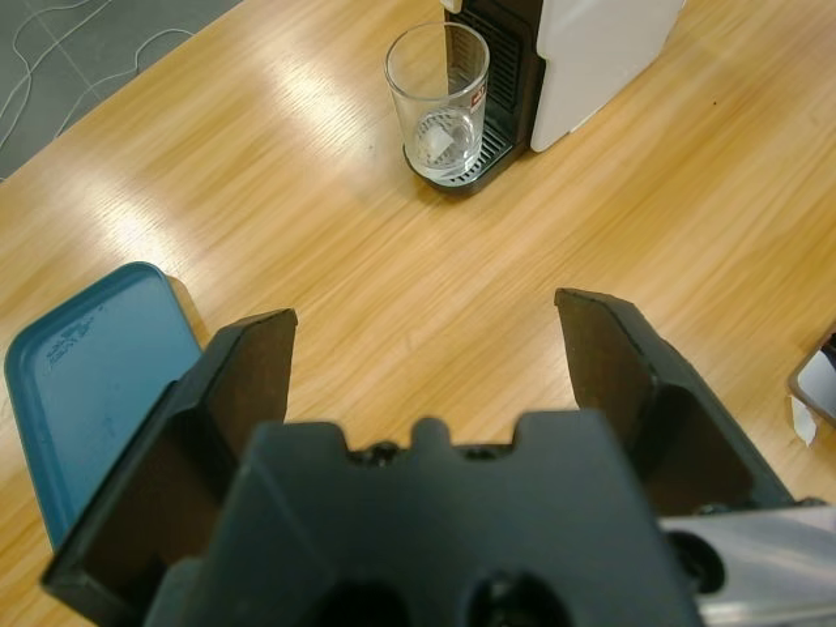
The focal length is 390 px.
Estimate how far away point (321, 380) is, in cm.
32.3
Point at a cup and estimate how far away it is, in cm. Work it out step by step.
Position in the image: (436, 62)
Opposite edges: (395, 101), (485, 101)
Size in the image = 485 - 395 = 90 px
True size ≈ 6.4 cm
Depth = focal length * true size / size in the image = 390 * 6.4 / 90 = 27.7 cm
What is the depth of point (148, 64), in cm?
151.8
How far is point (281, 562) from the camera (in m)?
0.04
